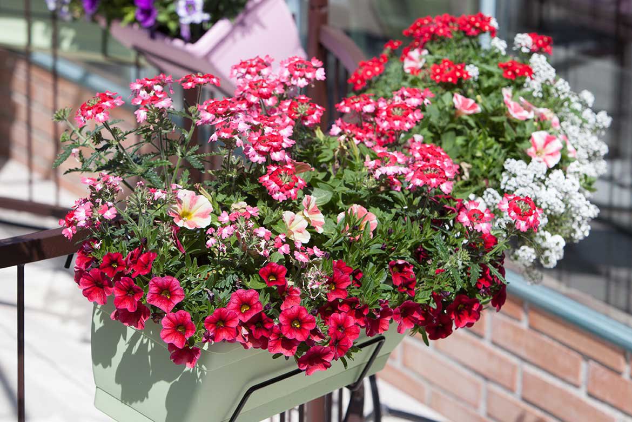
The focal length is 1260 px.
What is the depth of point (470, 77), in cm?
198.9
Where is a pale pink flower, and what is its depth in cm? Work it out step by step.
Location: (190, 210)
Edge pixels: (175, 202), (210, 220)
Span in pixels = sqrt((210 - 175)^2 + (220 - 202)^2) = 39 px
True span: about 4.5 cm
Distance = focal length * true span / span in pixels = 1260 * 4.5 / 39 = 145.4 cm
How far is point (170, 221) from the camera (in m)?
1.488
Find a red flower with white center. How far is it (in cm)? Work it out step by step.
Location: (98, 108)
Edge pixels: (74, 120), (120, 96)
Span in pixels = sqrt((120 - 74)^2 + (120 - 96)^2) = 52 px
True span: about 6.3 cm
Distance = focal length * true span / span in pixels = 1260 * 6.3 / 52 = 152.7 cm
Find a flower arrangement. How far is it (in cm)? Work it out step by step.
Location: (282, 220)
Edge pixels: (58, 163), (532, 231)
Span in pixels = sqrt((532 - 58)^2 + (231 - 163)^2) = 479 px
True span: about 58.5 cm
Distance = focal length * true span / span in pixels = 1260 * 58.5 / 479 = 153.9 cm
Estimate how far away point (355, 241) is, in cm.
152.2
